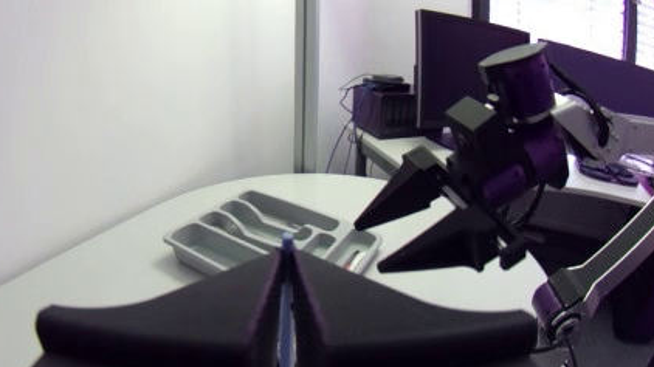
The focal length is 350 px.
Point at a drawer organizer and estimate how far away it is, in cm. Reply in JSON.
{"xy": [213, 246], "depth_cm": 70.5}
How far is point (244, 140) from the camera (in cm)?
120.5
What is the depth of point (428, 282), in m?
0.604
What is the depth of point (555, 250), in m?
1.738
